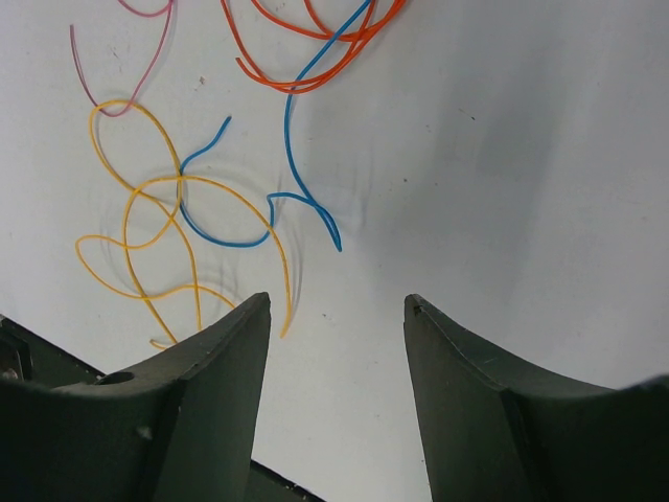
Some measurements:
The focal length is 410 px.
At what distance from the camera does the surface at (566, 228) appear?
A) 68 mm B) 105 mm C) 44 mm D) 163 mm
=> D
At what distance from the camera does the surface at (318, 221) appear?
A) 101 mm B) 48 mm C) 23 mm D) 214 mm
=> D
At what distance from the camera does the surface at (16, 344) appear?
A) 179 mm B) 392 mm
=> B
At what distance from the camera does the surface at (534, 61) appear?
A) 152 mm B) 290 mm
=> A
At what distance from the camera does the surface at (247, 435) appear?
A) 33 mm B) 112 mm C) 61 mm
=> B
